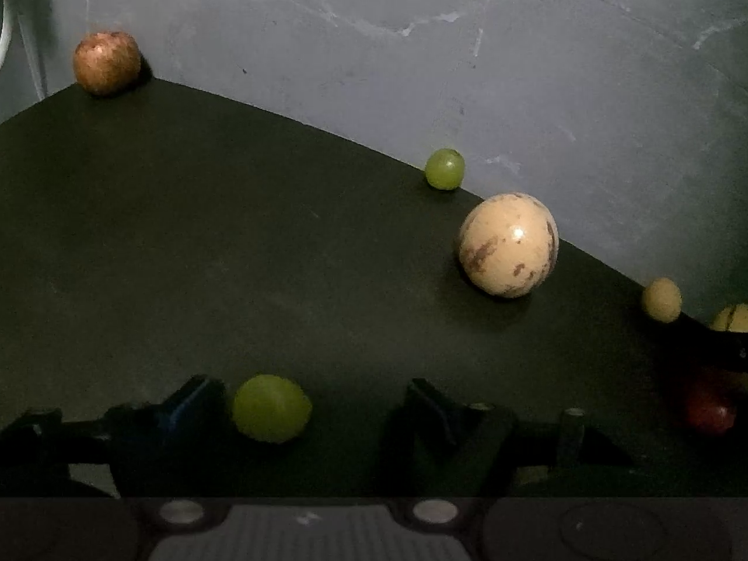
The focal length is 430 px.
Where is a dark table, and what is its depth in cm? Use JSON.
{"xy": [164, 239], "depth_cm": 22.2}
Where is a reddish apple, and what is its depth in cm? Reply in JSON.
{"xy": [107, 62], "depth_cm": 30.6}
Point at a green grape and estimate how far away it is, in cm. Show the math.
Pixel: (272, 408)
Edge pixels: (229, 397), (309, 421)
Apparent span = sqrt((309 - 229)^2 + (421 - 397)^2) = 84 px
Real span ≈ 3.0 cm
Distance = focal length * real span / apparent span = 430 * 3.0 / 84 = 15.4 cm
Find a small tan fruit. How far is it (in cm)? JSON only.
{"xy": [661, 300], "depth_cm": 18.3}
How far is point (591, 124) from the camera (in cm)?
18.9
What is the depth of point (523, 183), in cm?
23.9
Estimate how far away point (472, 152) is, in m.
0.247
